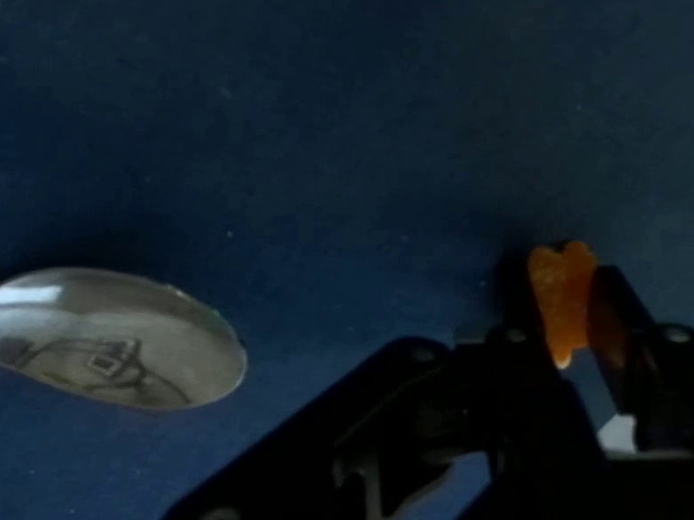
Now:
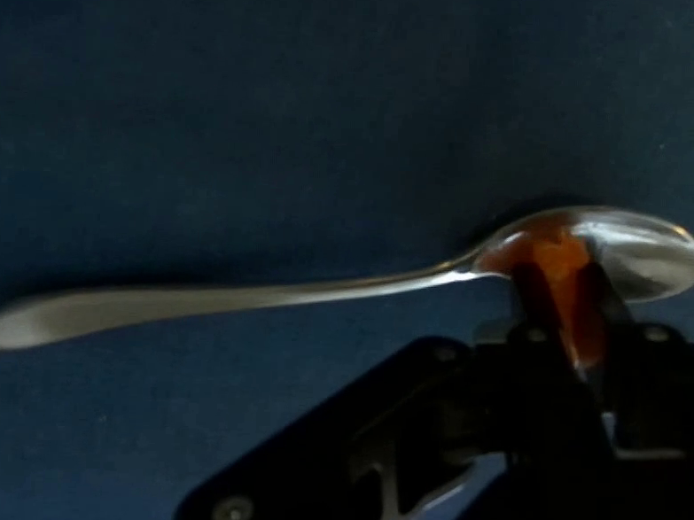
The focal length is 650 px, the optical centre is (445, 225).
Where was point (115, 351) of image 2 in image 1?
out of view
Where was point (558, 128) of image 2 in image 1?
[72, 188]
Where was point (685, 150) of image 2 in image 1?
[257, 240]
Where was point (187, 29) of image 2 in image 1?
out of view
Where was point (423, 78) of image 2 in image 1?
out of view
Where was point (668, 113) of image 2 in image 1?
[230, 195]
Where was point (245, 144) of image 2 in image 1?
out of view
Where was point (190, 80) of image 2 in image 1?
out of view
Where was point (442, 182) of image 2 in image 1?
out of view
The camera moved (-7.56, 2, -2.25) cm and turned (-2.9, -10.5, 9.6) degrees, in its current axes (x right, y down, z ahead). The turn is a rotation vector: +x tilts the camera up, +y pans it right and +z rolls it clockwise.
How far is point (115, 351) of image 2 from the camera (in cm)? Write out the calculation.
Same point in image 1: out of view, so can't triangulate
Depth by eye ≈ 16.3 cm
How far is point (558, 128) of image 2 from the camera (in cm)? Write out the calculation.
Same point in image 1: (72, 188)
Lens distortion: small
Corrected for the turn = (72, 188) rotated by (2.9, 10.5, -9.6) degrees = (212, 208)
Shift in x = 212 - 558 = -346 px
Pixels from centre = 212 - 445 = -233 px
Depth = (focal length · move right - pixels from centre · move ahead) / shift = (650 · (-7.56) - (-233) · (-2.25)) / (-346) = (-4914 - 524.25) / (-346) = -5438.25 / (-346) = 15.7 cm
